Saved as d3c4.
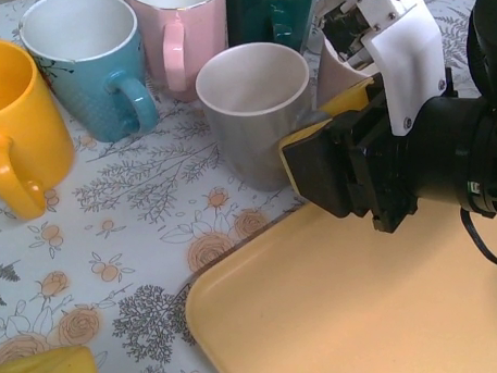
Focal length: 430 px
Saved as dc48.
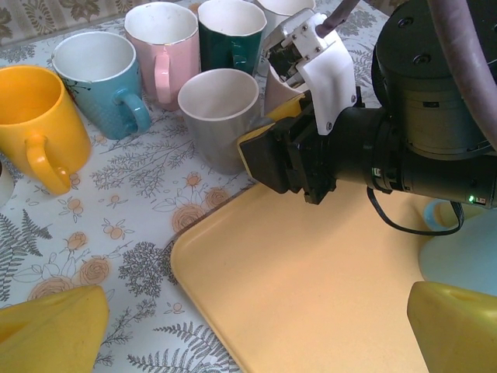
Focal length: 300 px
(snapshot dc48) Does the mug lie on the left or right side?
left
